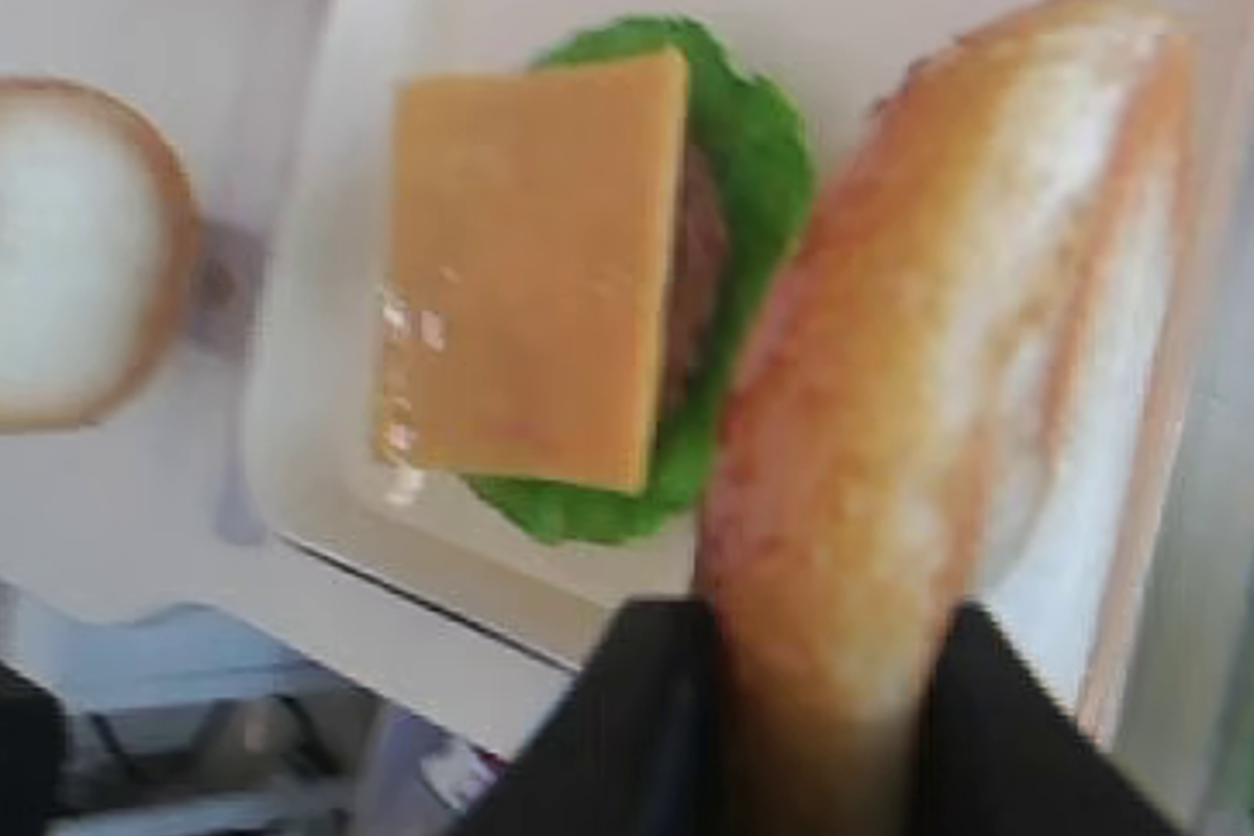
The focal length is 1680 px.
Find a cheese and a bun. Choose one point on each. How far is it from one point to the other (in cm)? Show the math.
Cheese: at (533, 181), depth ≈ 36.5 cm
Bun: at (19, 247), depth ≈ 44.6 cm
Offset across the image ≈ 14.8 cm
Depth offset = 44.6 − 36.5 = 8.1 cm
Distance = √(offset across the image² + depth offset²) = √(14.8² + 8.1²) = 16.9 cm
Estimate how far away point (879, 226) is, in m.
0.114
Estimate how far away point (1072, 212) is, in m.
0.115
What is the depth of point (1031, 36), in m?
0.124
